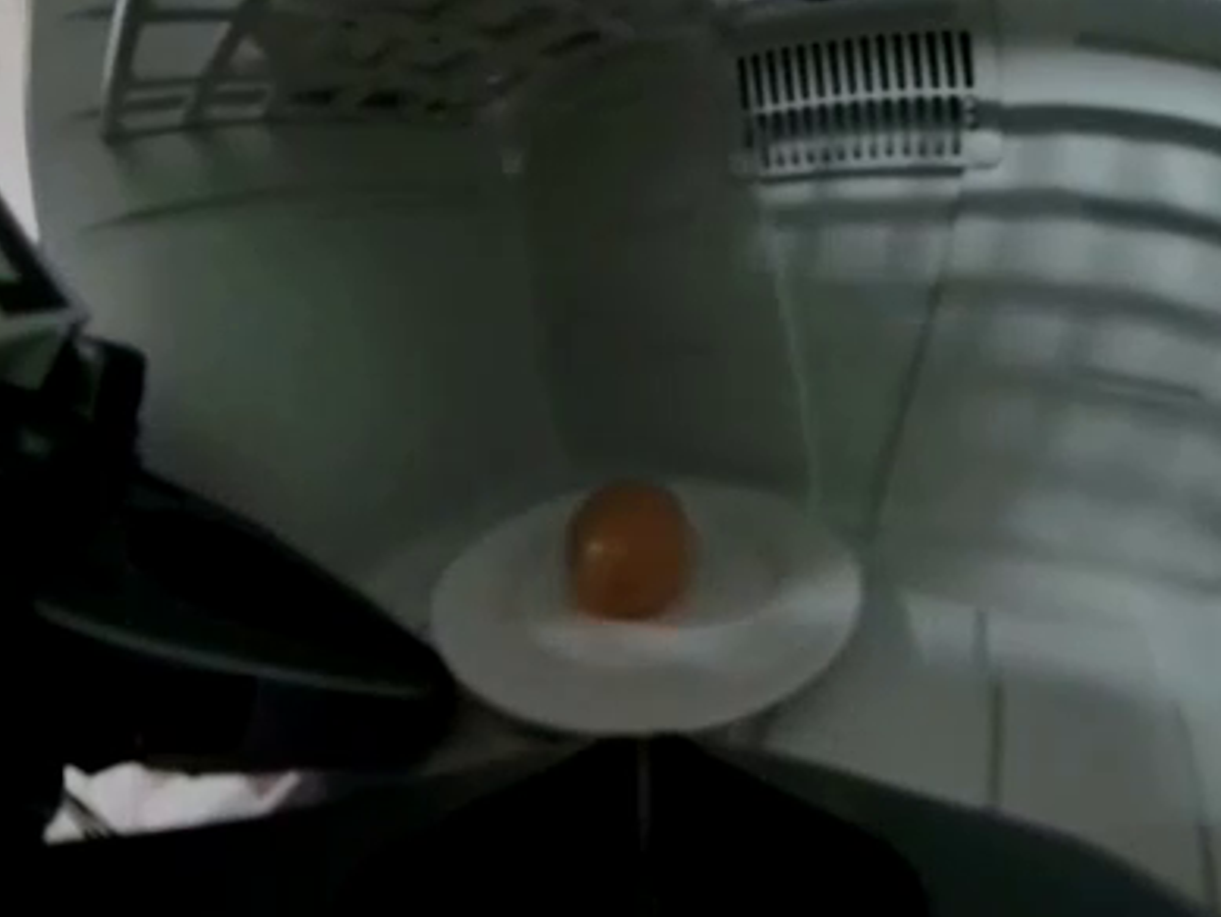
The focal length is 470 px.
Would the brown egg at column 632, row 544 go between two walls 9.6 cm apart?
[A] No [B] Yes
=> [B] Yes
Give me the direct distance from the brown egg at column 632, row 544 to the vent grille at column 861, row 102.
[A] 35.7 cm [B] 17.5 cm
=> [B] 17.5 cm
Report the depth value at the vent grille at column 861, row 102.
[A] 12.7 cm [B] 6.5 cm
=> [A] 12.7 cm
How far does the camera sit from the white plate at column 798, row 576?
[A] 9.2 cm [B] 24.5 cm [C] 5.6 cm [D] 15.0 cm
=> [D] 15.0 cm
